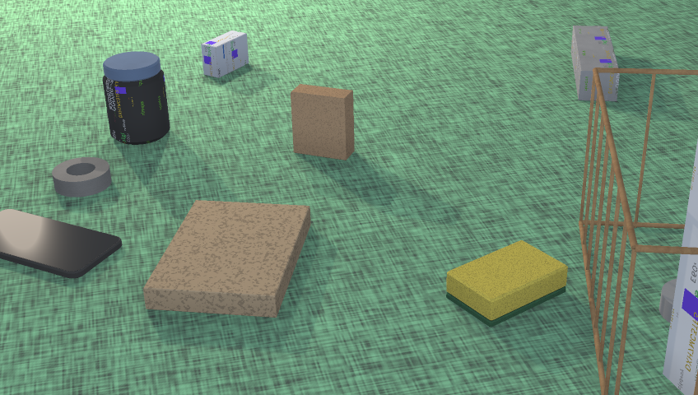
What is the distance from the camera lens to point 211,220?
1019 millimetres

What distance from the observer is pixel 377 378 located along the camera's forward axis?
0.83 metres

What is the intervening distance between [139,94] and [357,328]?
471 mm

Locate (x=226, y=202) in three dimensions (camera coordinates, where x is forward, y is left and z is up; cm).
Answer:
(105.1, 12.6, -0.6)

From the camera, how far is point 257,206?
1043 mm

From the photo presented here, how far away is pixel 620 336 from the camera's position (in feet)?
2.85

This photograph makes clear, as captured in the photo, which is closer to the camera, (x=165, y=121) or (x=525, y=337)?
(x=525, y=337)

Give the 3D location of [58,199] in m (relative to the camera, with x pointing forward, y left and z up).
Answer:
(1.117, 0.319, -0.002)

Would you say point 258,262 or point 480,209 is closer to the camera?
point 258,262

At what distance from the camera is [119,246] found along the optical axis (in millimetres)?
1018

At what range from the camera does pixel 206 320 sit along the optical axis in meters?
0.91

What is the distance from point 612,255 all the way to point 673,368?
108 mm

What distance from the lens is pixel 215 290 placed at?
90.6 centimetres

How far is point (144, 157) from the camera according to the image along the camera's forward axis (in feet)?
3.96

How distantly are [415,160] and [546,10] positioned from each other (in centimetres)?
60.4

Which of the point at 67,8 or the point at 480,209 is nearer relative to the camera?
the point at 480,209

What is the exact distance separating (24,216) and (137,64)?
0.24 metres

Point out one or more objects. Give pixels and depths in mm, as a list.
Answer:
- box [225, 53]: 1430 mm
